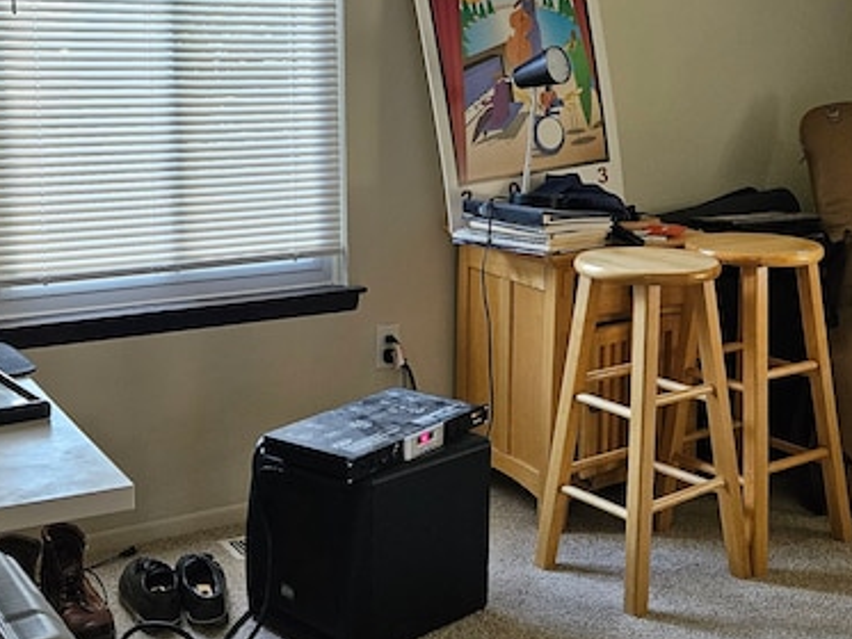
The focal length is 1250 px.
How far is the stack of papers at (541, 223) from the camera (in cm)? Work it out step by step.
Endpoints: (459, 219), (608, 241)
True size ≈ 37.0 cm
Apparent size = √((608 − 459)² + (241 − 219)²) = 151 px
Distance = focal length × true size / apparent size = 1250 × 37.0 / 151 = 306.3 cm
